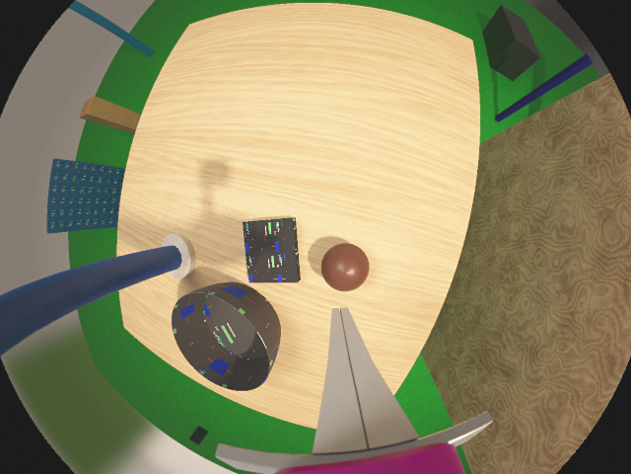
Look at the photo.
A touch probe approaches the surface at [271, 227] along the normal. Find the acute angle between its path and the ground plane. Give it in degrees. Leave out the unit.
90
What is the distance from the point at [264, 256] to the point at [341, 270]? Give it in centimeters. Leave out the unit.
12.6
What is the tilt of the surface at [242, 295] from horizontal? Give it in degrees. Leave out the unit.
84
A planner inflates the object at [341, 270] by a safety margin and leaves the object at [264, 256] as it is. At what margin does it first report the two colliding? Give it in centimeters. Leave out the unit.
4.0
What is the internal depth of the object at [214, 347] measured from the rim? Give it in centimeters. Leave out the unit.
8.7
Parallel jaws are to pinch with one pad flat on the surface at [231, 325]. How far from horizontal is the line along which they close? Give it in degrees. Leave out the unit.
90
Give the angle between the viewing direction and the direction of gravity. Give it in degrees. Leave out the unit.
10
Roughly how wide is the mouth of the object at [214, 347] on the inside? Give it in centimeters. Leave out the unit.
18.3
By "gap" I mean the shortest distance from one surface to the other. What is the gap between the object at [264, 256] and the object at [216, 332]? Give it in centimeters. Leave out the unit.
1.2
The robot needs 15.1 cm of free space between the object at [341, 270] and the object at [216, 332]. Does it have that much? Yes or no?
No.
